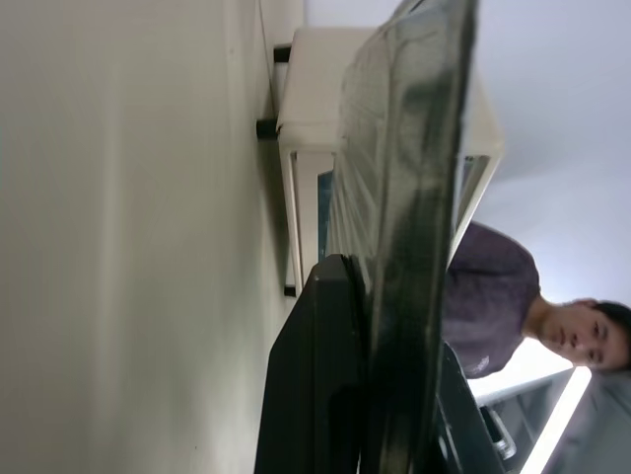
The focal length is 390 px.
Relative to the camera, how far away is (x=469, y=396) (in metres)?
0.07

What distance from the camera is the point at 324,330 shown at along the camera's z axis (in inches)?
2.52

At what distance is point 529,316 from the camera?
96.6cm

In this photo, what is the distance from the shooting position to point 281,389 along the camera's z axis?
6.1 cm

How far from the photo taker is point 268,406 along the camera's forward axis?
60mm

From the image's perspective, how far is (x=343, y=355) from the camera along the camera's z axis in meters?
0.06
